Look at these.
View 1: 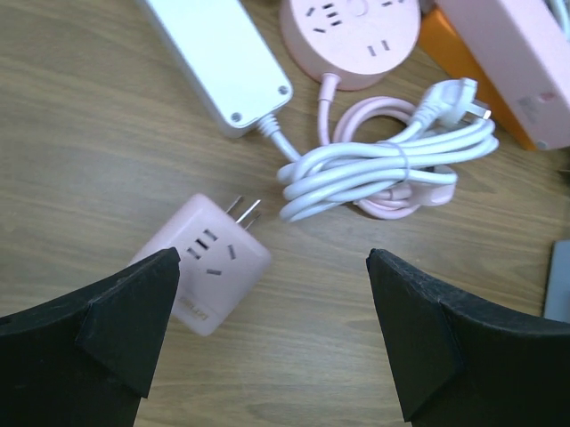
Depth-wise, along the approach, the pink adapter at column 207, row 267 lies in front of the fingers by 1.2 centimeters.
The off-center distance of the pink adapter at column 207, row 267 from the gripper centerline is 3.6 centimeters left.
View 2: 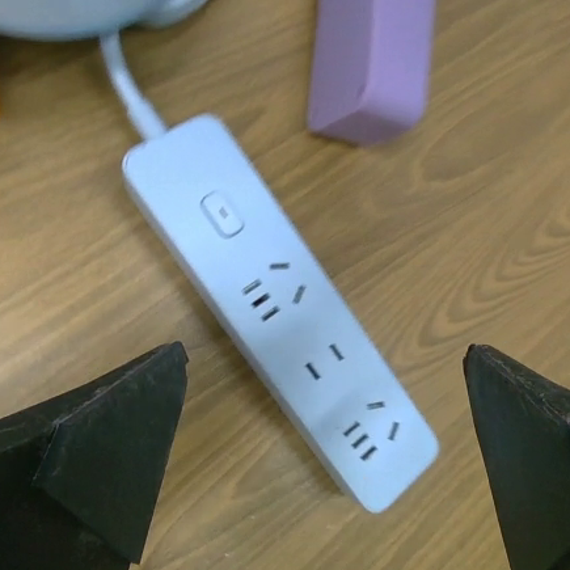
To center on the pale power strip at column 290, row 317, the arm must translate left.
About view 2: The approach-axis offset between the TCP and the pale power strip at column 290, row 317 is 4.0 centimeters.
